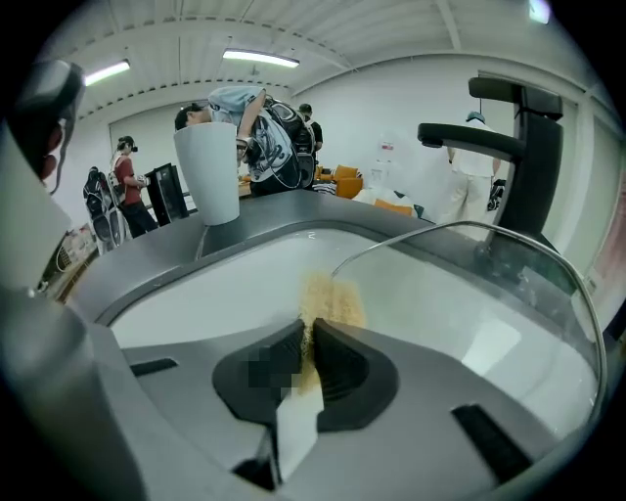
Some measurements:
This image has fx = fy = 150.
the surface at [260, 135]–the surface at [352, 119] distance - 2.565 metres
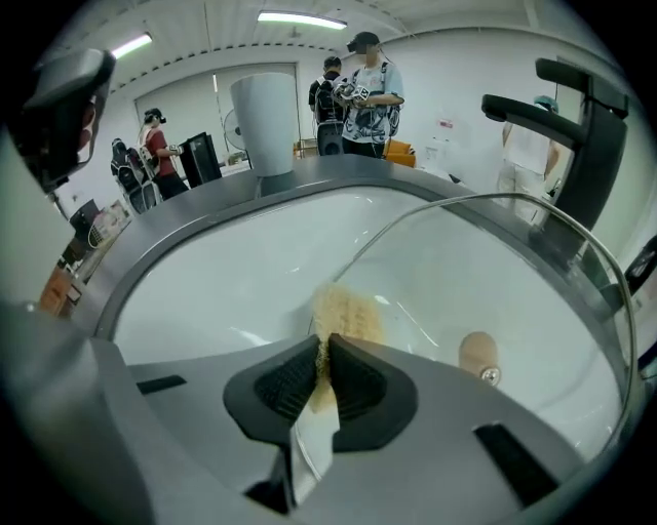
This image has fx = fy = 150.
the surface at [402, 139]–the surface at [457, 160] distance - 1.045 metres
